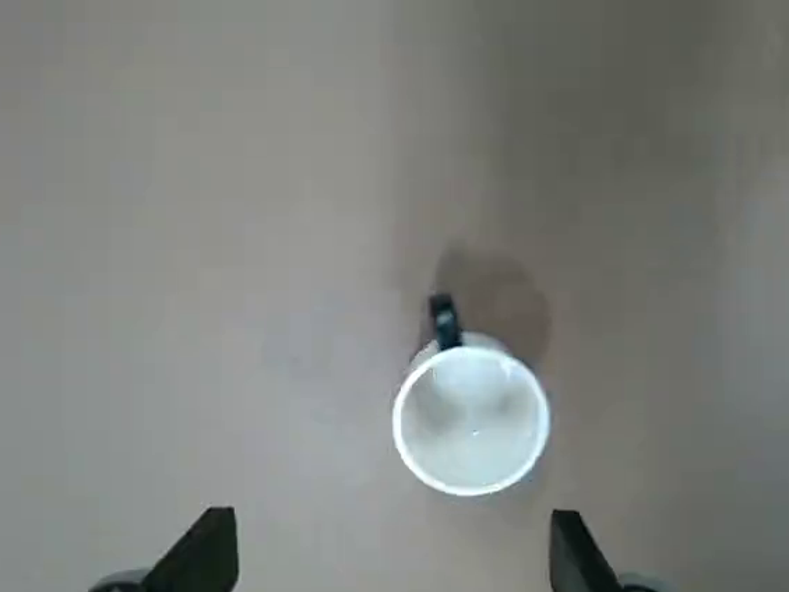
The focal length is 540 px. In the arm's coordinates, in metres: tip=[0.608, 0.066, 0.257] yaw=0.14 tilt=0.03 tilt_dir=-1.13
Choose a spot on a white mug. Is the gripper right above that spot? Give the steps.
White mug: at (471, 411)
Going straight down, the gripper lands at: (413, 382)
Offset right in the image ≈ 0.041 m
Offset up in the image ≈ -0.043 m
Image right, in the arm's axes = (cos(yaw), sin(yaw)) = (cos(0.14), sin(0.14)) = (0.990, 0.140)
Image up, in the arm's axes = (-sin(yaw), cos(yaw)) = (-0.140, 0.990)
Move = offset right * image right + offset up * image up = 0.041 * (0.990, 0.140) + (-0.043) * (-0.140, 0.990) = (0.047, -0.037) m
Goal = tip + move = (0.608, 0.066) + (0.047, -0.037) = (0.655, 0.029) m
Distance to move = sqrt(0.047^2 + (-0.037)^2) = 0.060 m
Lined up (within 0.02 m)? 0.060 >= 0.02, so no
